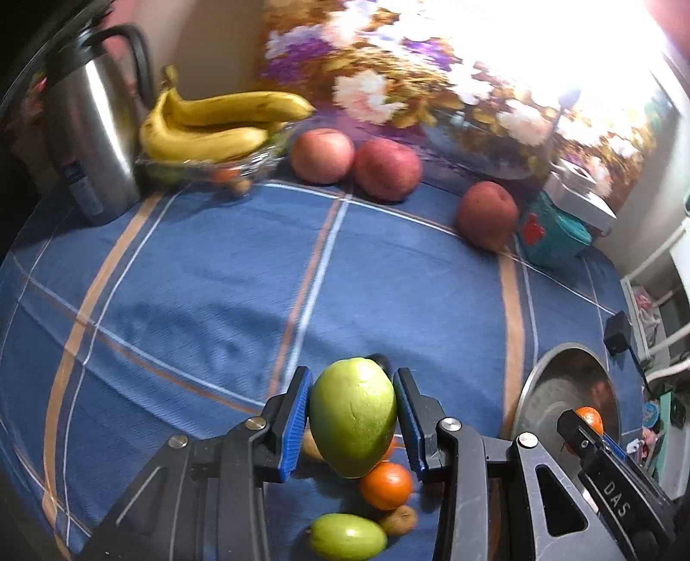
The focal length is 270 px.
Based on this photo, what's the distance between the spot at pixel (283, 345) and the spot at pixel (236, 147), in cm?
19.5 cm

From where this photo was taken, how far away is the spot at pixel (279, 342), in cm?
19.3 cm

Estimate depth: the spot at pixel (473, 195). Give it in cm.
24.5 cm

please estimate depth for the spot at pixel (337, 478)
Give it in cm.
15.5 cm

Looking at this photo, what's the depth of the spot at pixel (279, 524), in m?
0.131 m

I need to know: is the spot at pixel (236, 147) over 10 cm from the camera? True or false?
True

